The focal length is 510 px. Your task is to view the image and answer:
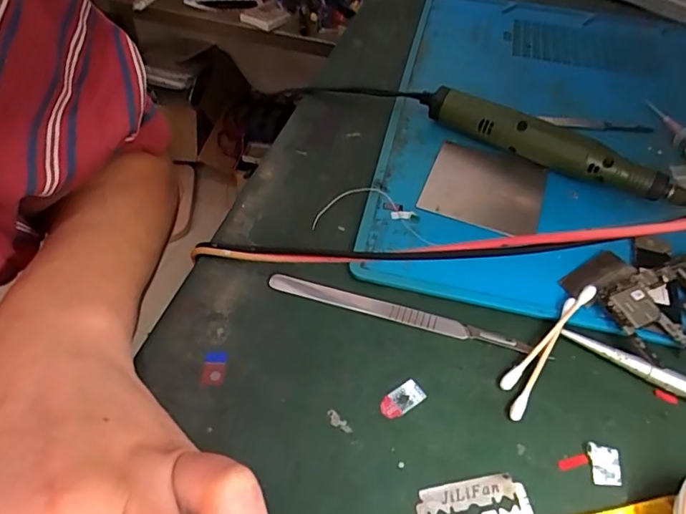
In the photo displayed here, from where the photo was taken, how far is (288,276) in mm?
253

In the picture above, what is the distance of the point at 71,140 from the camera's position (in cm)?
26.1

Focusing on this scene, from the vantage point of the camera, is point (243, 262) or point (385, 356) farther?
point (243, 262)

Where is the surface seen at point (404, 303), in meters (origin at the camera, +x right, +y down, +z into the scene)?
(0.030, 0.023, 0.247)

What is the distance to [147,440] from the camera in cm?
16.3

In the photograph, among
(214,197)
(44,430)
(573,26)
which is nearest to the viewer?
(44,430)

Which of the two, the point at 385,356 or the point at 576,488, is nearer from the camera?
the point at 576,488

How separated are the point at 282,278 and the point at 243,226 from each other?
0.044 meters

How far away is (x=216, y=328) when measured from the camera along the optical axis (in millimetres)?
234

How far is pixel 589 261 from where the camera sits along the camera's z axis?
0.261 metres

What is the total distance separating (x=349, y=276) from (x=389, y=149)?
107mm

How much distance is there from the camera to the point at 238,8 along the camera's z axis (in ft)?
2.961

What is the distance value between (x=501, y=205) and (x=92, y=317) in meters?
0.220

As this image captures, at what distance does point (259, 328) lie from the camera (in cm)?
23.6

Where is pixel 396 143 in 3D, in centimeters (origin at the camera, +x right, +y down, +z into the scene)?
(3.4, -7.3, 32.6)

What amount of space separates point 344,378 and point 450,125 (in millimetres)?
186

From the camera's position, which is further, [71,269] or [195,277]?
[195,277]

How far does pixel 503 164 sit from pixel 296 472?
21.8 centimetres

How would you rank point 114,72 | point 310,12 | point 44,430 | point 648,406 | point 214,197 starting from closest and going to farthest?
point 44,430
point 648,406
point 114,72
point 310,12
point 214,197

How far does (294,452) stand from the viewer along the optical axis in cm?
20.1

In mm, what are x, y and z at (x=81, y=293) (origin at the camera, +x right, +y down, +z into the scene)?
(-108, 15, 210)

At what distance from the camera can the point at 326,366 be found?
22.5 cm

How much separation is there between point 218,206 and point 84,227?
3.671 ft
